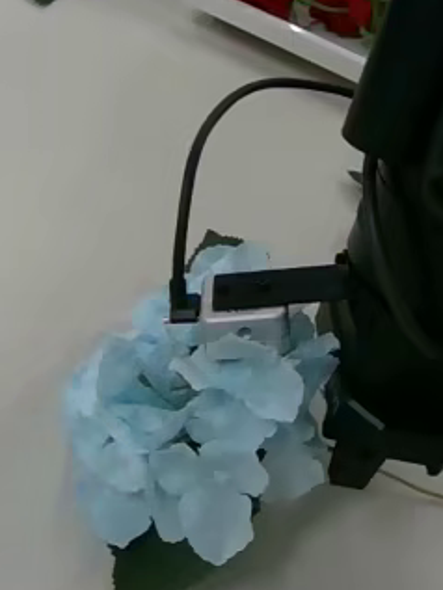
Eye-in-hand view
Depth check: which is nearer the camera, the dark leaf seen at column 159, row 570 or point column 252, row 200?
Between the dark leaf seen at column 159, row 570 and point column 252, row 200, the lens is nearest to the dark leaf seen at column 159, row 570.
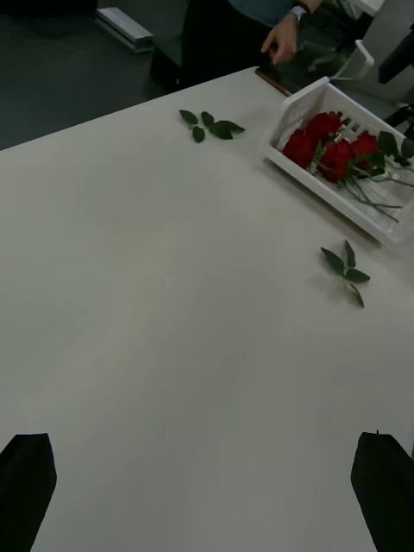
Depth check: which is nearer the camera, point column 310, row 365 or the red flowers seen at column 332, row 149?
Between point column 310, row 365 and the red flowers seen at column 332, row 149, the lens is nearest to point column 310, row 365.
